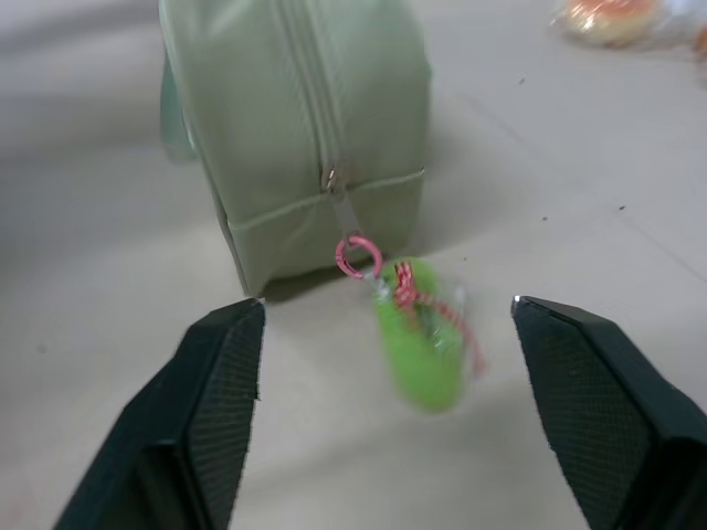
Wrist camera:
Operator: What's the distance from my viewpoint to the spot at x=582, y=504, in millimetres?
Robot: 74
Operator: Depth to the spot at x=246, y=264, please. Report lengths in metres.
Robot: 0.199
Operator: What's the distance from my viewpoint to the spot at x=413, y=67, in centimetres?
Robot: 17.1
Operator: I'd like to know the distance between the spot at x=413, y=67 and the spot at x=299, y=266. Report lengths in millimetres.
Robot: 101
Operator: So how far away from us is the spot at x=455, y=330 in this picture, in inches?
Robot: 8.0
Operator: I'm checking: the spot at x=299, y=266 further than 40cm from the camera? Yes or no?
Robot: No.
